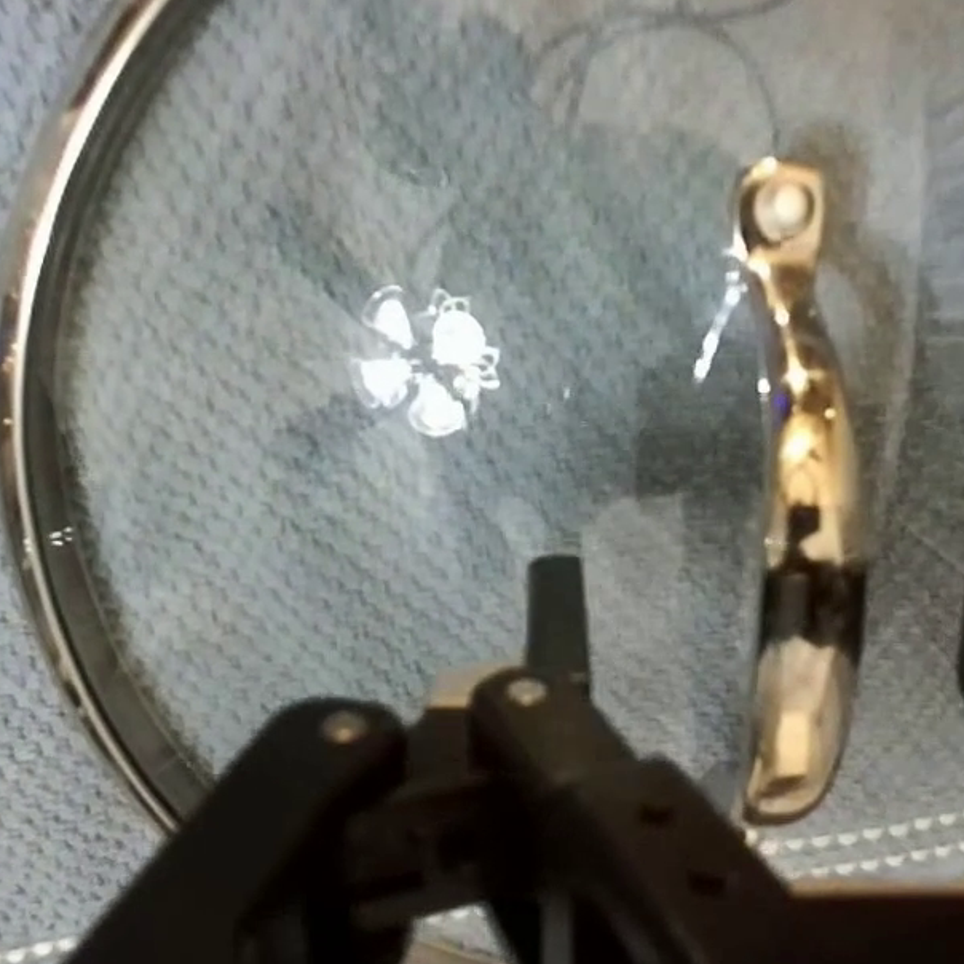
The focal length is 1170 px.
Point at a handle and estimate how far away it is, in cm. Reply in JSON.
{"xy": [814, 556], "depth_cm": 16.7}
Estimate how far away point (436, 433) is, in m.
0.217
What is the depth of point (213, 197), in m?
0.198
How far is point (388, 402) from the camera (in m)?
0.214
